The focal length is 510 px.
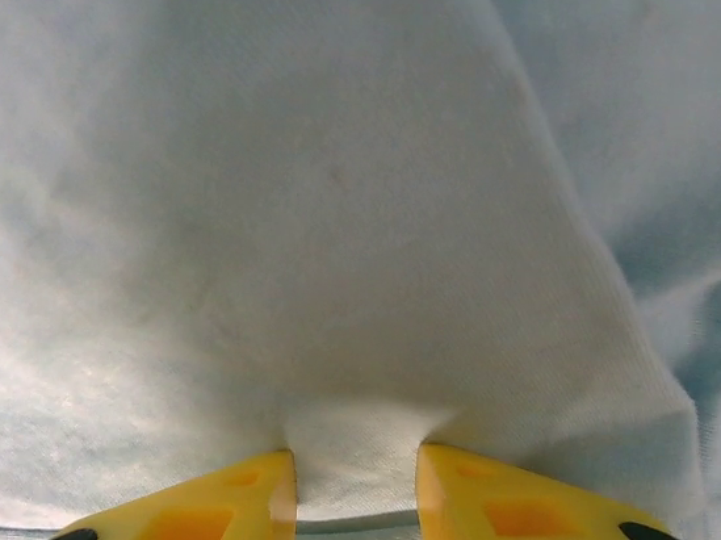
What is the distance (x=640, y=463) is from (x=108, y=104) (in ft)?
0.336

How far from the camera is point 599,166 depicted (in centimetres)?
6.7

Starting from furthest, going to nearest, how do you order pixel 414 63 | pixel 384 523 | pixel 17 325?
pixel 384 523 → pixel 17 325 → pixel 414 63

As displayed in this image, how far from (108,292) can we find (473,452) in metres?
0.067

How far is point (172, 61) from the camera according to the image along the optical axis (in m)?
0.062

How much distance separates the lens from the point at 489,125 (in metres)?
0.065

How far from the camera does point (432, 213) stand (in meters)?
0.071

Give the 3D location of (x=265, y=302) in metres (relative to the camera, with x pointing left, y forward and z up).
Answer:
(0.015, 0.079, -0.005)

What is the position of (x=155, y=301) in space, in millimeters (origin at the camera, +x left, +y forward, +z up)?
(32, 80, -5)

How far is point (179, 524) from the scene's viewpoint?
0.071 m

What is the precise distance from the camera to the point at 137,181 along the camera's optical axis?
0.230 ft

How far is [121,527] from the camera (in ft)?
0.211

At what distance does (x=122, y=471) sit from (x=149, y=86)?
7.6cm

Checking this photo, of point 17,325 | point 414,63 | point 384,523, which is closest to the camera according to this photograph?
point 414,63

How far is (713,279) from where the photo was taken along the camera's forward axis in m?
0.075

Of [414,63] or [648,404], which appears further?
[648,404]

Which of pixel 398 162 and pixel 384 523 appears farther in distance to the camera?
pixel 384 523

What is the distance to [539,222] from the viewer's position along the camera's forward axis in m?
0.071

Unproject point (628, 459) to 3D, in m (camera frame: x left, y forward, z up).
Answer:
(-0.048, 0.091, -0.034)

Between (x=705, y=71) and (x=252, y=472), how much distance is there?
0.271 feet

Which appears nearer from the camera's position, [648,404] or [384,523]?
[648,404]

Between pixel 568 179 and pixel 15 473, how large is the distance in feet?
0.379
